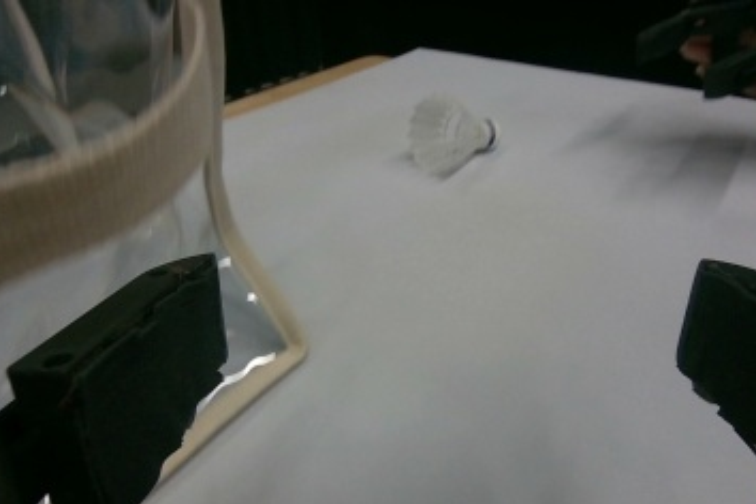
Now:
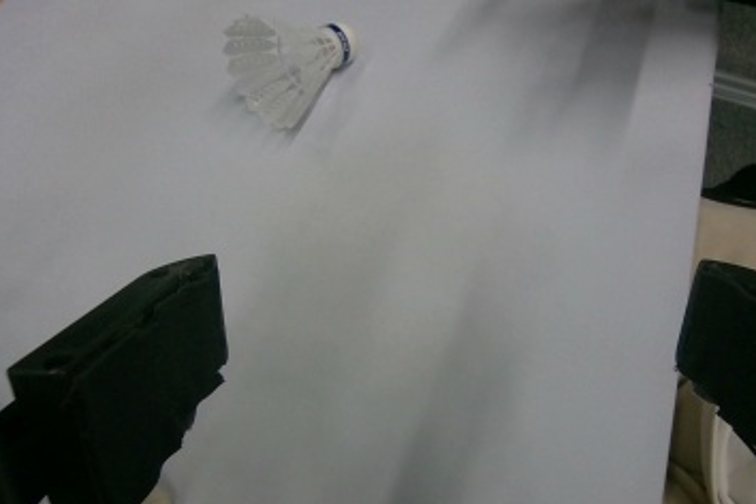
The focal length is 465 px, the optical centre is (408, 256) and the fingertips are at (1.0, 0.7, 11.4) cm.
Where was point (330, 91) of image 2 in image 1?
[474, 163]
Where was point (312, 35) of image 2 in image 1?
[473, 118]
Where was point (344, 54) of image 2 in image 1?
[490, 142]
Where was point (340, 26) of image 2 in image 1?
[494, 123]
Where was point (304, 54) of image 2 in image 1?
[465, 131]
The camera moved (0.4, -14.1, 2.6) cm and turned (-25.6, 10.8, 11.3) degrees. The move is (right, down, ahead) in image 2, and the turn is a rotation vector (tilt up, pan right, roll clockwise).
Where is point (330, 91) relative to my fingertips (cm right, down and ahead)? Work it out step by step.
Match in image 1: (474, 163)
Lens distortion: small
Without the rotation = (474, 163) rotated by (25.6, -10.8, -11.3) degrees = (342, -96)
Shift in y = -96 - 91 = -187 px
Pixels from centre = -96 - 256 = -352 px
Depth = (focal length * move down - pixels from centre * move ahead) / shift = (465 * (-14.1) - (-352) * 2.6) / (-187) = (-6556.5 - (-915.2)) / (-187) = -5641.3 / (-187) = 30.2 cm
Right of the camera = (x - centre x) * depth / focal length = (330 - 408) * 30.2 / 465 = -5.1 cm
Down from the camera = (y - centre y) * depth / focal length = (91 - 256) * 30.2 / 465 = -10.7 cm
Offset = (right, down, depth) - fingertips = (-5.1, -10.7, 30.2) - (1.0, 0.7, 11.4) = (-6.1, -11.4, 18.8) cm
Is that point where the fingertips would close? no
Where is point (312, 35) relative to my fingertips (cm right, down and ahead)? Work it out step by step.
Match in image 1: (473, 118)
Lens distortion: small
Without the rotation = (473, 118) rotated by (25.6, -10.8, -11.3) degrees = (328, -167)
Shift in y = -167 - 35 = -202 px
Pixels from centre = -167 - 256 = -423 px
Depth = (focal length * move down - pixels from centre * move ahead) / shift = (465 * (-14.1) - (-423) * 2.6) / (-202) = (-6556.5 - (-1099.8)) / (-202) = -5456.7 / (-202) = 27.0 cm
Right of the camera: about -5.6 cm
Down from the camera: about -13.0 cm
Offset = (right, down, depth) - fingertips = (-5.6, -13.0, 27.0) - (1.0, 0.7, 11.4) = (-6.6, -13.7, 15.6) cm
Is that point where the fingertips would close? no
